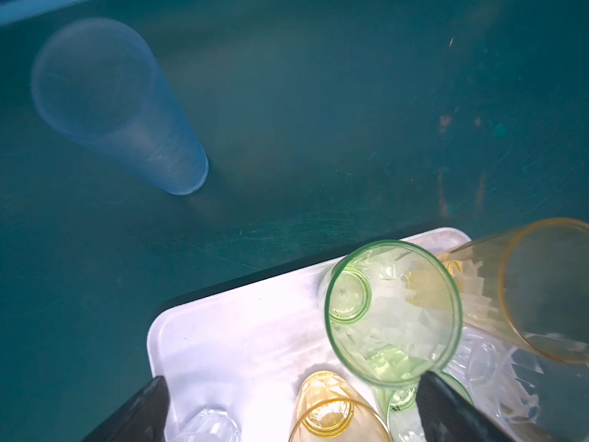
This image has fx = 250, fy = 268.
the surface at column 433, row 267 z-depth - 15.8 centimeters
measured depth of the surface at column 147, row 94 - 17.2 centimeters
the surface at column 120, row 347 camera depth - 26.7 centimeters
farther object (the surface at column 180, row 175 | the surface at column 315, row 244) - the surface at column 315, row 244
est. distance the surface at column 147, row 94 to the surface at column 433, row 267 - 21.7 centimeters
